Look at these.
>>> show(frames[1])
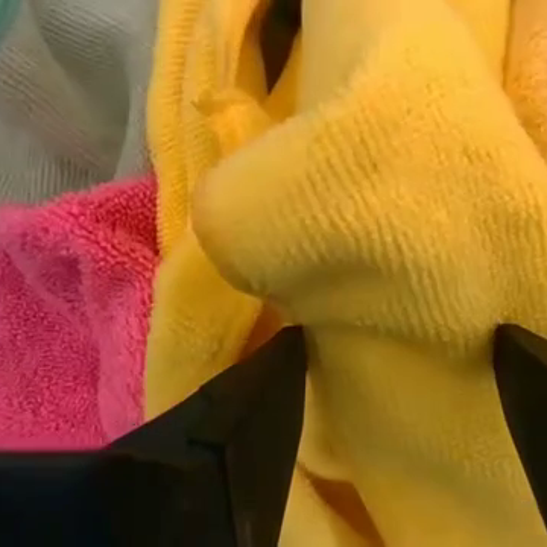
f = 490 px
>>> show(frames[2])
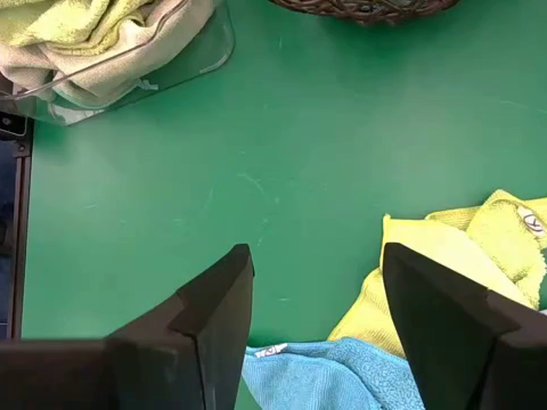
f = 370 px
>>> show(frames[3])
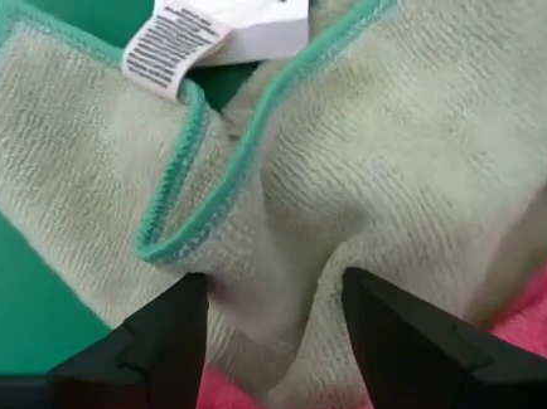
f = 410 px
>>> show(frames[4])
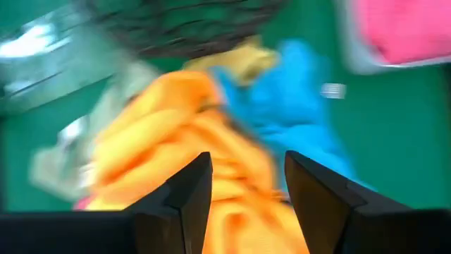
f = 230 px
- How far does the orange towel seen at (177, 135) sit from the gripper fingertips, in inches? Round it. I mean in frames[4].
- Roughly 5 in
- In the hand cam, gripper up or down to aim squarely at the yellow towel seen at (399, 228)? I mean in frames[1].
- Up
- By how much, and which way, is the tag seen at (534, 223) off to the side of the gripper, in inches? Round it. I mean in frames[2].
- Right by 7 in
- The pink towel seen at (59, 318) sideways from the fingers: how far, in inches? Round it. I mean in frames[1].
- Left by 4 in
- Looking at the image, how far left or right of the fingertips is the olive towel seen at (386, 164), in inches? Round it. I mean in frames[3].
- Right by 1 in
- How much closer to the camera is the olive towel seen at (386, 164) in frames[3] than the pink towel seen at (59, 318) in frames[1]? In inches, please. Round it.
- 3 in
